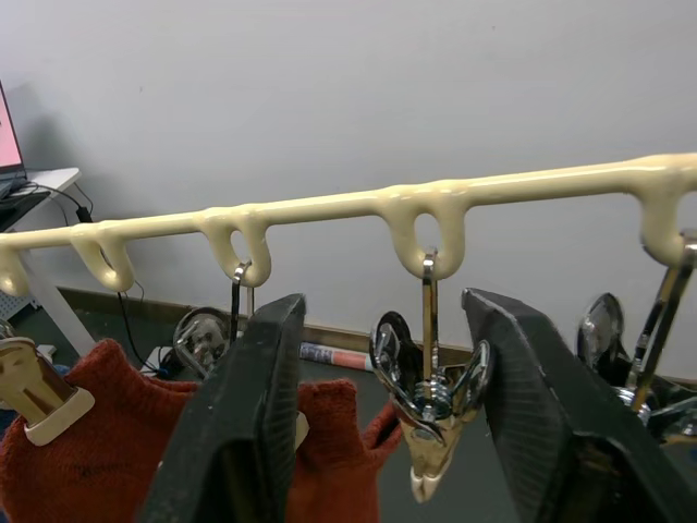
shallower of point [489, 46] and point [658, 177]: point [658, 177]
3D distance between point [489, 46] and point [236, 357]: 77.4 cm
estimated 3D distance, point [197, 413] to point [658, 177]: 9.5 cm
